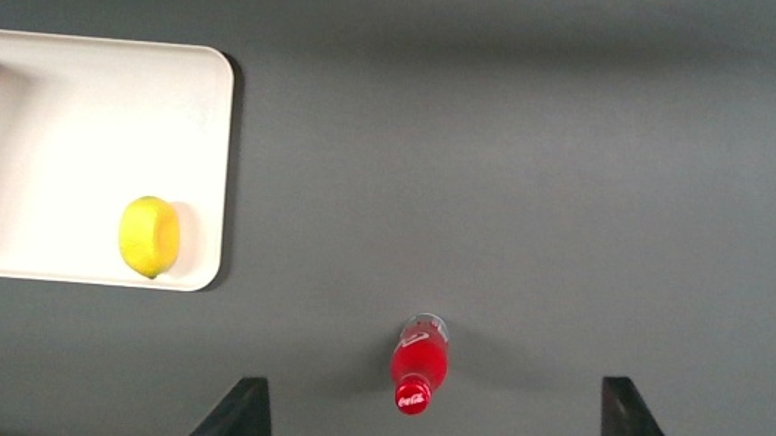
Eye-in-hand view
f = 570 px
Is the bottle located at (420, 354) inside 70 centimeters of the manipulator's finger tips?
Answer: yep
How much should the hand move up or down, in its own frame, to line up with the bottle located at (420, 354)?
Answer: 13.2 centimeters down
